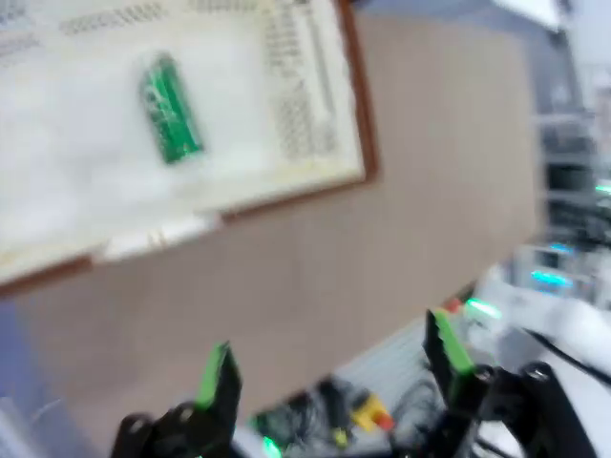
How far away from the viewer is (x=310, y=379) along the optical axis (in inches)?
19.87

